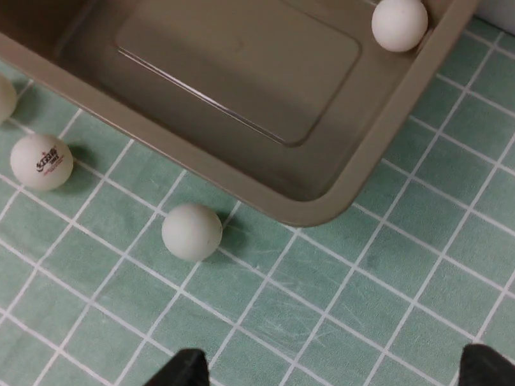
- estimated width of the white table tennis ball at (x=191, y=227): 4 cm
